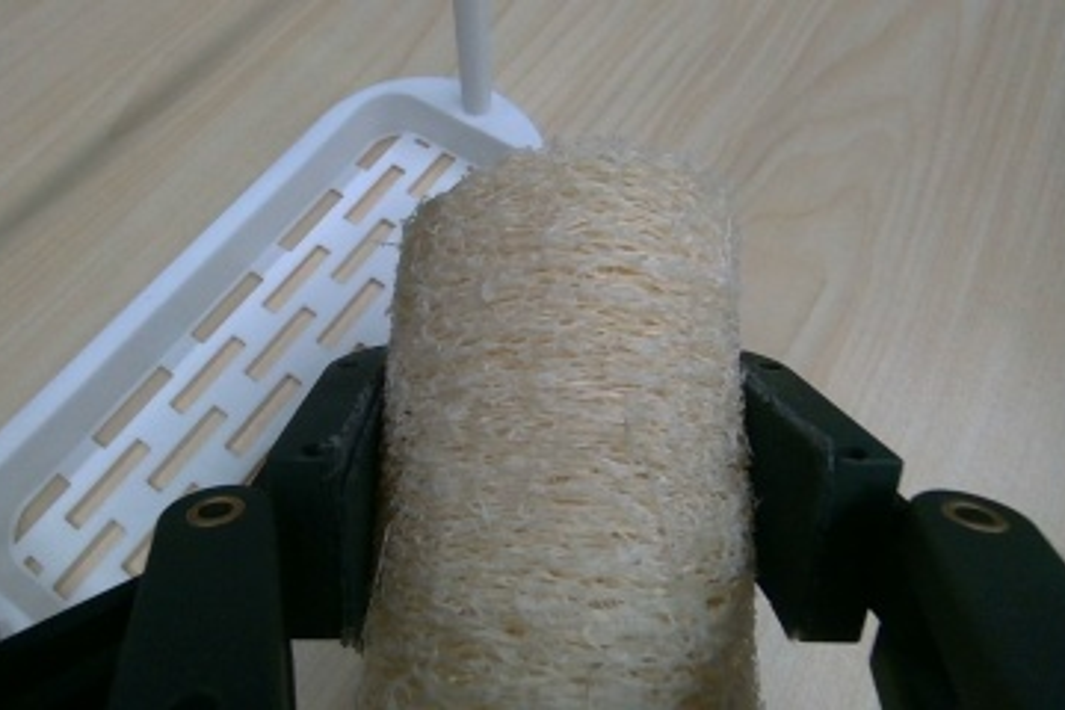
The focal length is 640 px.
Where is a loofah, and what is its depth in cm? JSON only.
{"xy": [560, 599], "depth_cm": 5.5}
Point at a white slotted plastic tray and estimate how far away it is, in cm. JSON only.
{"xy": [155, 421], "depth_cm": 14.9}
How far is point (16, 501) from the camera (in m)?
0.139
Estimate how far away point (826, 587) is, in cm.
6.9
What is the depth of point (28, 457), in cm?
13.7
